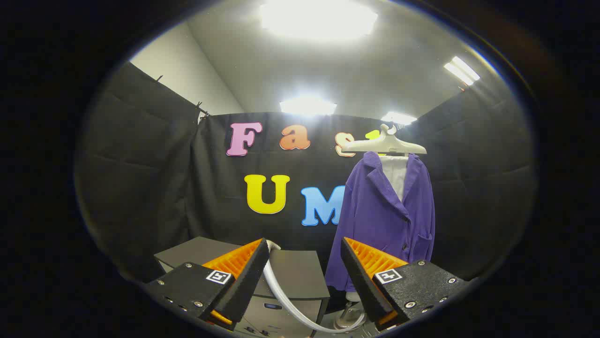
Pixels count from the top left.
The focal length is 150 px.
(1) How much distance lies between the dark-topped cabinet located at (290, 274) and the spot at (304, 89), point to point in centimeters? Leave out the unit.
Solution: 287.5
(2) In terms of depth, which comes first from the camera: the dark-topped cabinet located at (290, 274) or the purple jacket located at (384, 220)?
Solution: dark-topped cabinet
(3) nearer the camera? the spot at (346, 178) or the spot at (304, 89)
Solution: spot at (346, 178)
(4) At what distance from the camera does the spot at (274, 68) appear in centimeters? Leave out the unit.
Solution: 170.6
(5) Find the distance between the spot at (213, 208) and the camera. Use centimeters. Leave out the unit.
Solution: 84.1
